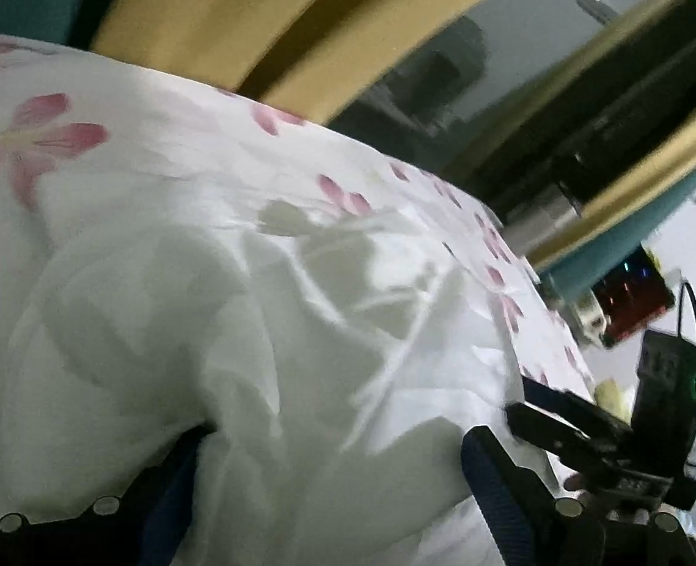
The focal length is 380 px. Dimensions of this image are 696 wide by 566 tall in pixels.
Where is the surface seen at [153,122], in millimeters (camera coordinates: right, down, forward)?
(-121, -105, 200)

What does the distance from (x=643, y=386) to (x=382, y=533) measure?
0.232 meters

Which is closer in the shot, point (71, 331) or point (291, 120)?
point (71, 331)

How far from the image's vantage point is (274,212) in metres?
0.203

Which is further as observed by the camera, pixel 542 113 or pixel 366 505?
pixel 542 113

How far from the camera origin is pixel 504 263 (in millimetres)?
557

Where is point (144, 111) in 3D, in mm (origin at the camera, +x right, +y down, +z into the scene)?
(-128, -115, 199)

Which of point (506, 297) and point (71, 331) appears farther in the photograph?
point (506, 297)

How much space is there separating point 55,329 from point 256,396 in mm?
73

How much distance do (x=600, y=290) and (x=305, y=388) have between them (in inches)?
78.72

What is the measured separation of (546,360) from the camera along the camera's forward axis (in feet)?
1.461

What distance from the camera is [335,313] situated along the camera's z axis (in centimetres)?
14.4

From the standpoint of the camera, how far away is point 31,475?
0.067 metres

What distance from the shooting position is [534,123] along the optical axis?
39.23 inches

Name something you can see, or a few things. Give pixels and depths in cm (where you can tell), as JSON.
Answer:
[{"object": "dark window", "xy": [528, 98]}, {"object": "thin white garment", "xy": [234, 318], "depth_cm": 11.8}]

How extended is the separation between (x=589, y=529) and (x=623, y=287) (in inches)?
79.02

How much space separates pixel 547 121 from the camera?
96.2cm

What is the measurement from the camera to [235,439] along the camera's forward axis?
0.332 feet
